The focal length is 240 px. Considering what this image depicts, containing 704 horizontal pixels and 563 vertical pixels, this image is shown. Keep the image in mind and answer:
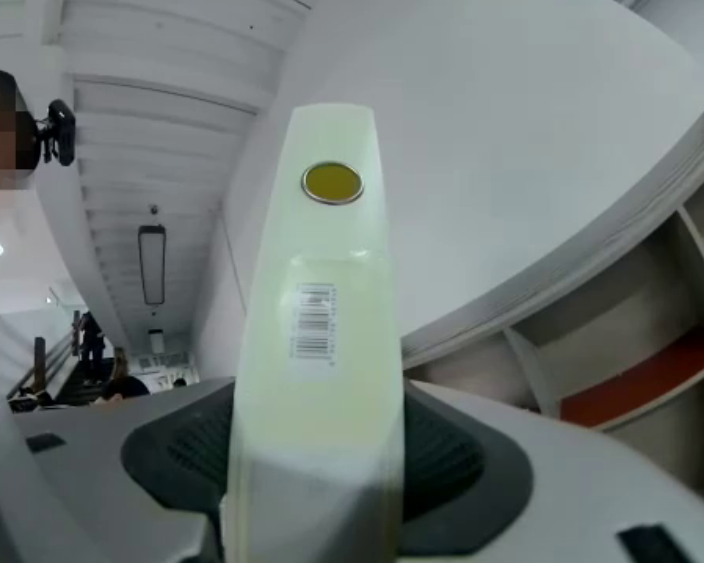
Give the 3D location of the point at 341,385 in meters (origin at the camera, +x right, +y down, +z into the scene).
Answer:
(-0.004, 0.038, 0.083)

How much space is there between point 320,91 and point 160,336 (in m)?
3.81

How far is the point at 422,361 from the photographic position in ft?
1.52

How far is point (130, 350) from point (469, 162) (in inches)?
223.24

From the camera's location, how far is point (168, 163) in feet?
4.22

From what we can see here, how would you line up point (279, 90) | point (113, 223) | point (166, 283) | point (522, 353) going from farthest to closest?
point (166, 283) → point (113, 223) → point (279, 90) → point (522, 353)

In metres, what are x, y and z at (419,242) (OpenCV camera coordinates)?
(0.172, -0.098, 0.588)

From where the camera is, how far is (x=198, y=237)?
2.06 metres

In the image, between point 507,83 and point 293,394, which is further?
point 507,83

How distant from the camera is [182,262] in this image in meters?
2.24

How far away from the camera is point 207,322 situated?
8.038 ft

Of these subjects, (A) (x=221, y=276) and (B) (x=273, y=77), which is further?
(A) (x=221, y=276)

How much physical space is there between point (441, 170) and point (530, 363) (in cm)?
45.1

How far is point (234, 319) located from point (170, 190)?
1.17 metres

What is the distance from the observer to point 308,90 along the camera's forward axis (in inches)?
34.43

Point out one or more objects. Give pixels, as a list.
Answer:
- barcode label (315, 325)

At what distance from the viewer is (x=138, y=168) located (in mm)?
1173

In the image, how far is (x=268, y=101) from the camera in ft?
3.56
